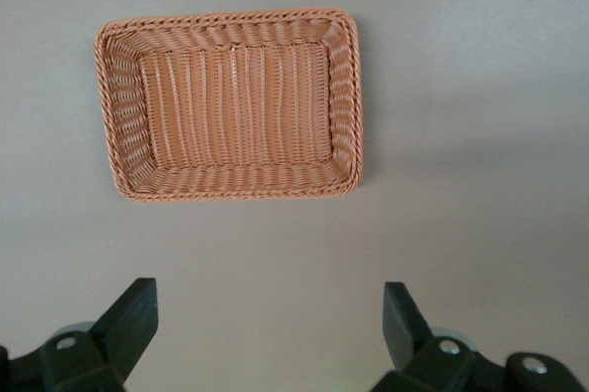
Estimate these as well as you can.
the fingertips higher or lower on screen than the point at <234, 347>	higher
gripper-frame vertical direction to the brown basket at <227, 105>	up
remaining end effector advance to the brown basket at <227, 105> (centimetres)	41.1
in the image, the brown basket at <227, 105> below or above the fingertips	above
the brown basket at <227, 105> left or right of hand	left
